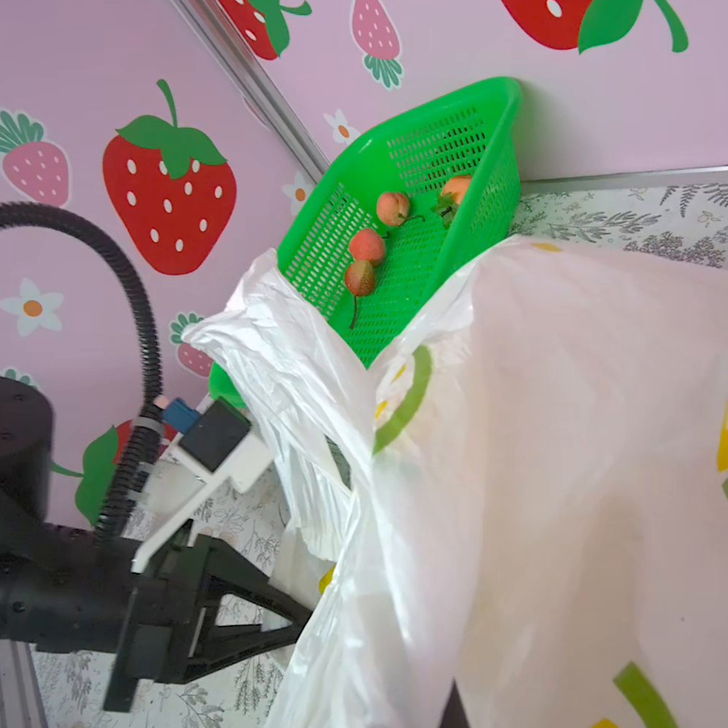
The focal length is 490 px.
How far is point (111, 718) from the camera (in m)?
0.461
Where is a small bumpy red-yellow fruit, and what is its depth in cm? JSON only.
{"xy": [367, 244], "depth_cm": 59.5}
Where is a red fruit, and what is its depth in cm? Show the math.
Pixel: (171, 186)
Opposite edges: (121, 218), (215, 146)
Apparent size = √((215 − 121)² + (218 − 146)²) = 118 px
Real size ≈ 16.1 cm
Distance = focal length × real size / apparent size = 490 × 16.1 / 118 = 66.9 cm
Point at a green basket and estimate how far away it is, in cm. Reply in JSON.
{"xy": [445, 140], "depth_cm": 56.8}
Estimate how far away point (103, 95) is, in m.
0.607
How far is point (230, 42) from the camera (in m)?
0.670
